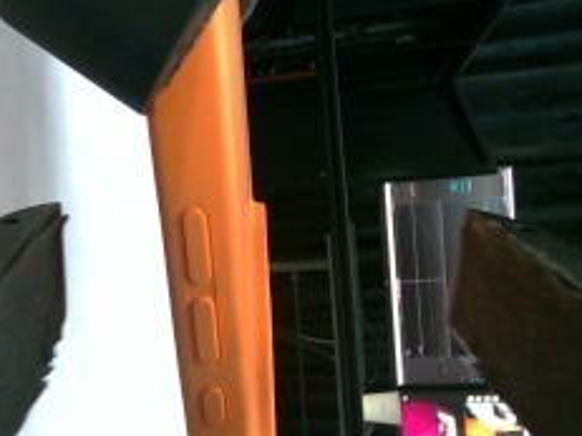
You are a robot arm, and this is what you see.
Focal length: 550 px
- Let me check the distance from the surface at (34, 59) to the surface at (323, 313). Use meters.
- 1.47 m
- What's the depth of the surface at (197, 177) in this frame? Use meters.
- 0.09 m
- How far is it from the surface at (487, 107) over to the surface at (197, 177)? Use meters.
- 1.77 m
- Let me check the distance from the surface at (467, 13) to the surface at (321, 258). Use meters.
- 0.72 m
